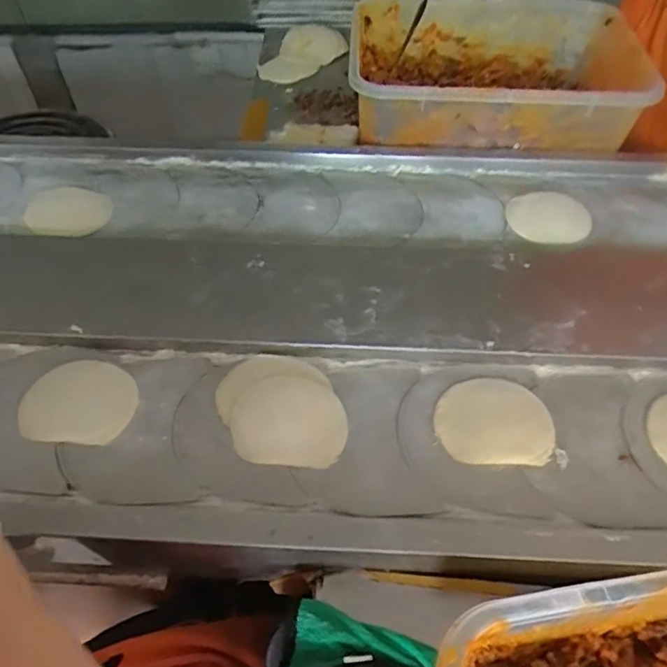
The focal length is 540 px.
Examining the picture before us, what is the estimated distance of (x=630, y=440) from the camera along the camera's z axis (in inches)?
18.49

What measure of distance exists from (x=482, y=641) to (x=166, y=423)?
304 millimetres

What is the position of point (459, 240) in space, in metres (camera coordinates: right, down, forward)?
(0.146, -0.107, 0.624)

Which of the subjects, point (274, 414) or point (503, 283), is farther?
point (503, 283)

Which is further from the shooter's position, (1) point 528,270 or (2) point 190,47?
(2) point 190,47

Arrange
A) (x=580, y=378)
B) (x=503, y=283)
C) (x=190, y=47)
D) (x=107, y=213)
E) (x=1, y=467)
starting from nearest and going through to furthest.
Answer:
1. (x=1, y=467)
2. (x=580, y=378)
3. (x=503, y=283)
4. (x=107, y=213)
5. (x=190, y=47)

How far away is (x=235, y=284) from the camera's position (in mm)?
569

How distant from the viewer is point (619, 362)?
51.1cm

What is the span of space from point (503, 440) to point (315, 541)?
18.3cm

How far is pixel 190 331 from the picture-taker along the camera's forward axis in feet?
1.833

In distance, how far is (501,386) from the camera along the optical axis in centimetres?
50.1

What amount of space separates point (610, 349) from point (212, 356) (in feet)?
1.257

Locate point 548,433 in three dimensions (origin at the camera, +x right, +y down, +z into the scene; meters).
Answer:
(0.188, 0.088, 0.472)

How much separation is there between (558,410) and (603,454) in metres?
0.051

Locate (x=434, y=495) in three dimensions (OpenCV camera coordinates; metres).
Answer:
(0.083, 0.132, 0.442)

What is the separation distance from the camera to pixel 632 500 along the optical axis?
1.447 ft

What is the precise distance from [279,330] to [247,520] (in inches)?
7.84

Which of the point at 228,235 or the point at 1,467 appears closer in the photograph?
the point at 1,467

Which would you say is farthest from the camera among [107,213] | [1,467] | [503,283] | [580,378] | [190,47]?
[190,47]

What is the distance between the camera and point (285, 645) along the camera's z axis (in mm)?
405

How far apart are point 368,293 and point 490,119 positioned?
303mm

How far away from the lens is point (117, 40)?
1.853 metres

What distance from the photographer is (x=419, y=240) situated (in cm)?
62.0
